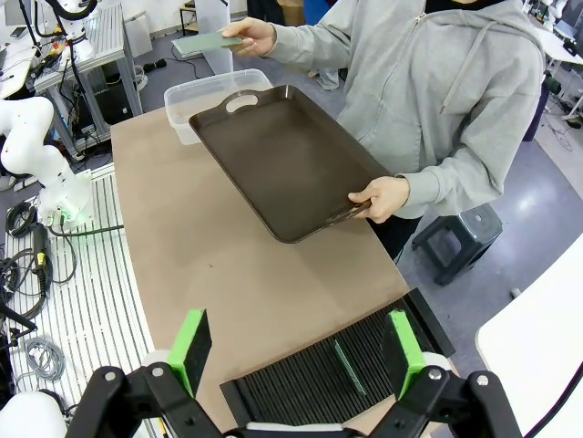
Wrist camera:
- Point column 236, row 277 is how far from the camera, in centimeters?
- 73.7 centimeters
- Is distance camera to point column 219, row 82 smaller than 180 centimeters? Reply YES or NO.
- YES
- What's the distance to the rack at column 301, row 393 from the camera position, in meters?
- 0.599 meters
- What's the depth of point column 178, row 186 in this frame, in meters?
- 0.855 meters
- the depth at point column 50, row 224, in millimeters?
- 850 millimeters
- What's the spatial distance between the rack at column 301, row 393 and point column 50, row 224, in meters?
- 0.901 meters
